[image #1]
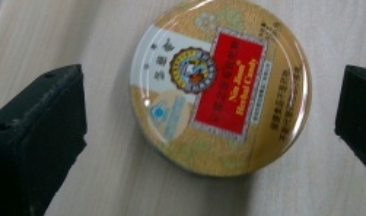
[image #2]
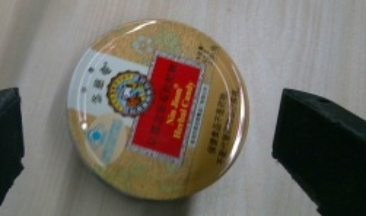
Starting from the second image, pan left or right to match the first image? left
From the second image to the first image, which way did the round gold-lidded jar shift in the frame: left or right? right
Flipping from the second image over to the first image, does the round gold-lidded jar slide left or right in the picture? right
